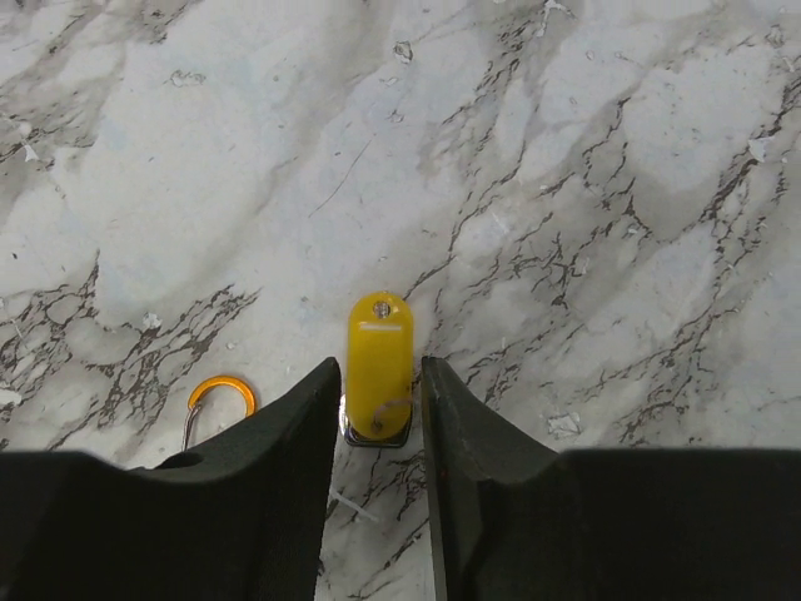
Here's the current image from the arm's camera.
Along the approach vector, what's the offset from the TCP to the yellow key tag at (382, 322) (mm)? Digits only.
19

